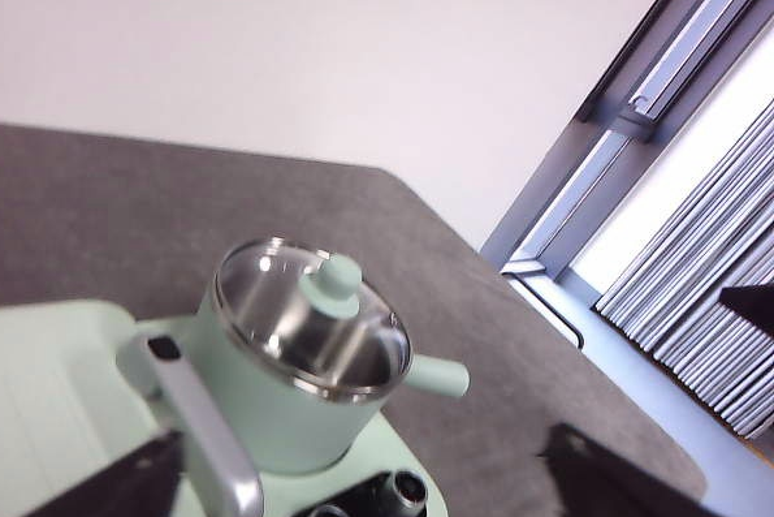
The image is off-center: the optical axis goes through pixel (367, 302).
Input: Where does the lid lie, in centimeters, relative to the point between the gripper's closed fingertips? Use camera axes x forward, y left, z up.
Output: (28.5, 4.9, 3.0)
